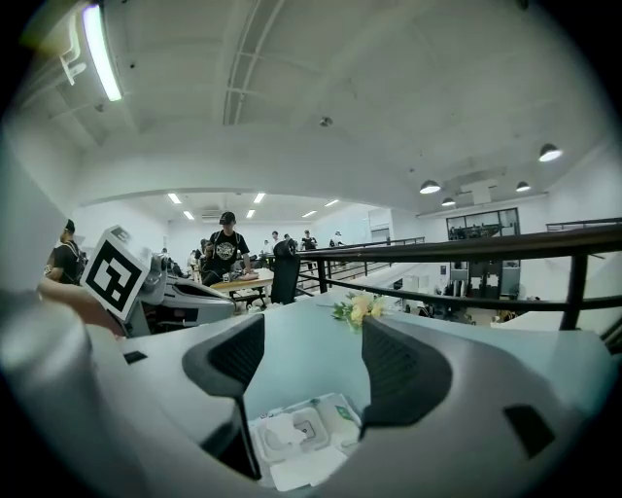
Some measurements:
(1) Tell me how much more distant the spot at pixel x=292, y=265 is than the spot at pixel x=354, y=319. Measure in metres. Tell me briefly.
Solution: Close to 0.77 m.
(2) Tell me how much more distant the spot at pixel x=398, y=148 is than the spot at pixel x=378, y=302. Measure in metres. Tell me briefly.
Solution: Close to 2.49 m.
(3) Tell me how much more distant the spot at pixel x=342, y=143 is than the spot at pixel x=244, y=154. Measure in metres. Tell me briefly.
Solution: Close to 0.88 m.
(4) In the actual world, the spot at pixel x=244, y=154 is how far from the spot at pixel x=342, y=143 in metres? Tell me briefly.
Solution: roughly 2.26 m
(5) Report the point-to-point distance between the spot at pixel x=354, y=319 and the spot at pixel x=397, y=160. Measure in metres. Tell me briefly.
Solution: Around 4.69 m, point to point.
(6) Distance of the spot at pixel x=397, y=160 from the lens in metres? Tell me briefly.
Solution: Around 3.49 m.
